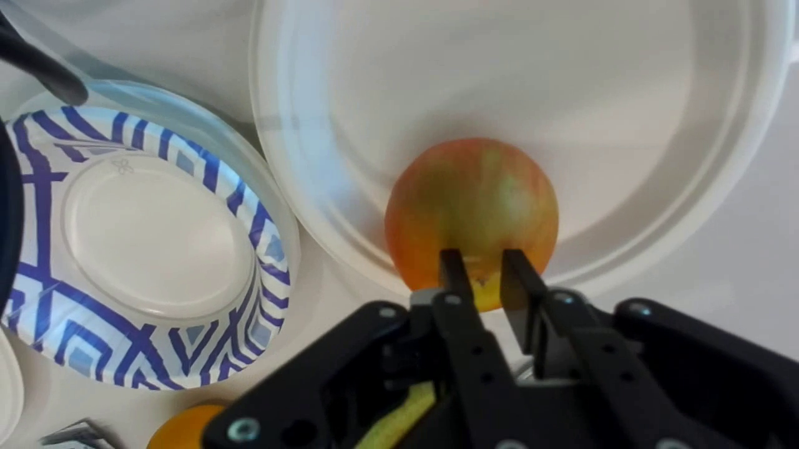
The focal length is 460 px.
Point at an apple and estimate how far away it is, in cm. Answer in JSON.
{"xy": [474, 199], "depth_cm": 17.3}
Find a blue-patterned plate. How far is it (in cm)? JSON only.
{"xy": [156, 231], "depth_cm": 24.3}
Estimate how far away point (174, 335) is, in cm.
26.2
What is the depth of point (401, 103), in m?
0.21
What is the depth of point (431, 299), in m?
0.14
